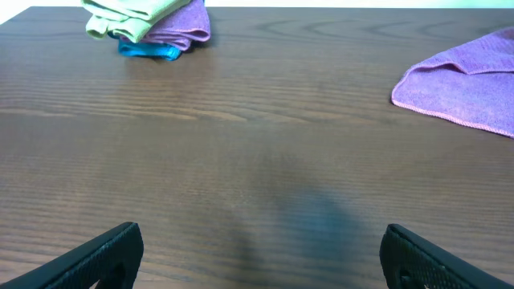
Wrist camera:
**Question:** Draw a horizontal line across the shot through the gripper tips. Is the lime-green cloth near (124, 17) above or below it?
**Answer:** Above.

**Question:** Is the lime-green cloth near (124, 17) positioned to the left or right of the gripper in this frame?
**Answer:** Left.

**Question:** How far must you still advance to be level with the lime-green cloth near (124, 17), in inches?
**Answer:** About 12.0 in.

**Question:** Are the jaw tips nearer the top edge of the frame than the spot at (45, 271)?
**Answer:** Yes.

